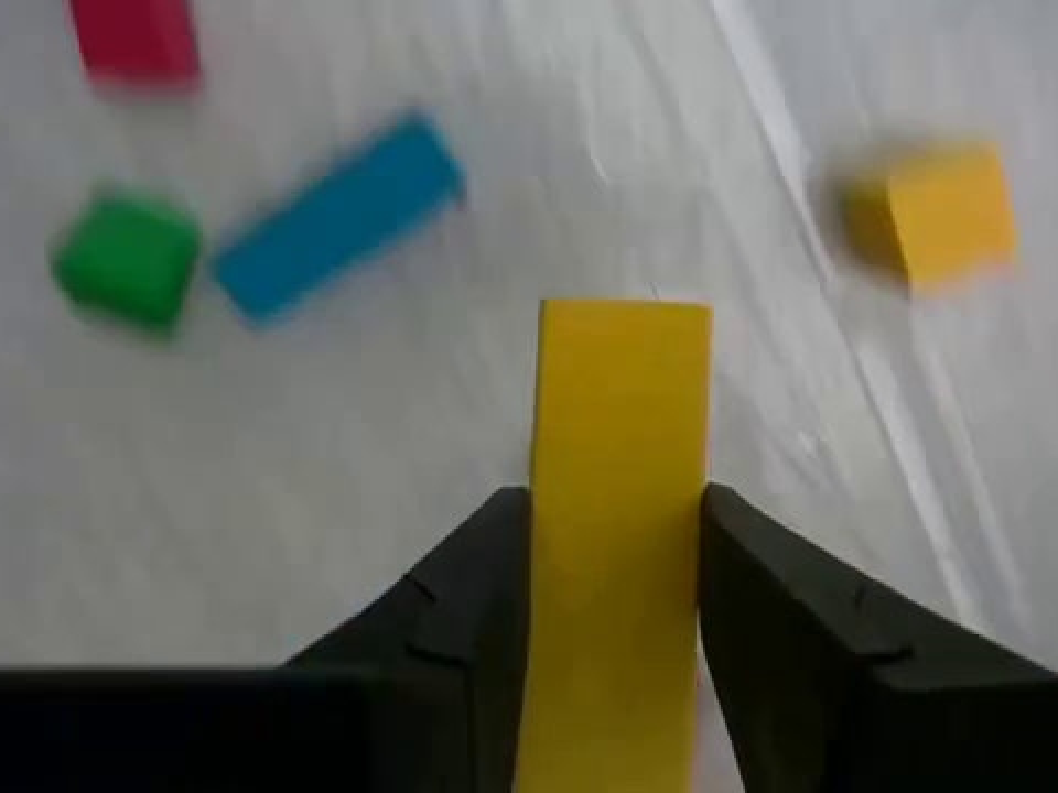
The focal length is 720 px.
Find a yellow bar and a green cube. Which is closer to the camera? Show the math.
Yellow bar: at (620, 419), depth ≈ 9.9 cm
Green cube: at (124, 256), depth ≈ 19.9 cm
Compare the depths: 9.9 < 19.9
Closer to the camera: yellow bar
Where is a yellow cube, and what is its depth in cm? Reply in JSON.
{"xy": [933, 210], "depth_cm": 18.1}
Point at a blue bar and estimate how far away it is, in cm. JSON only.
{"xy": [340, 210], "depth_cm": 19.5}
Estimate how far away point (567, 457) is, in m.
0.099
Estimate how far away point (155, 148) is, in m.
0.204
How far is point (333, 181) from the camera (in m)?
0.192
